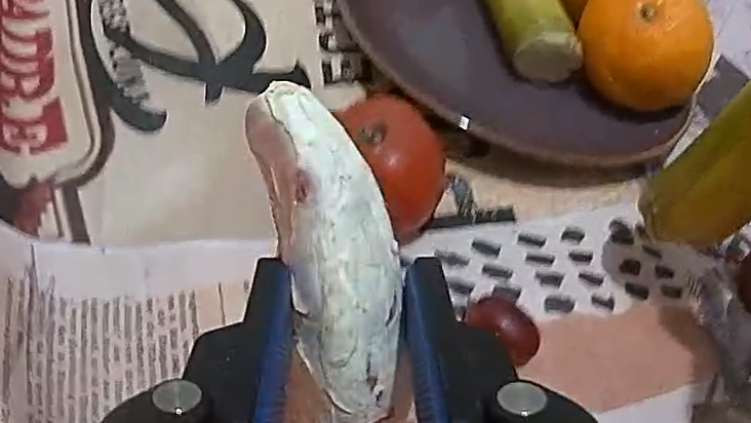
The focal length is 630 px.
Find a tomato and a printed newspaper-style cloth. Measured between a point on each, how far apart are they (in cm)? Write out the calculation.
Tomato: pixel (404, 154), depth ≈ 21.4 cm
Printed newspaper-style cloth: pixel (45, 123), depth ≈ 24.5 cm
Gap in the image plane ≈ 14.8 cm
Depth gap = 24.5 - 21.4 = 3.1 cm
Straight-line distance = sqrt(gap in the image plane^2 + depth gap^2) = sqrt(14.8^2 + 3.1^2) = 15.1 cm
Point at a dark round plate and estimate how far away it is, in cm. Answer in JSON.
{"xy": [425, 31], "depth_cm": 30.1}
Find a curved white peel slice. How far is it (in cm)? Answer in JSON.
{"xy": [338, 267], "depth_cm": 10.9}
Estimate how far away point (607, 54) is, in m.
0.268
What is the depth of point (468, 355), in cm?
8.8
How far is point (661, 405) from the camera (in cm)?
19.2
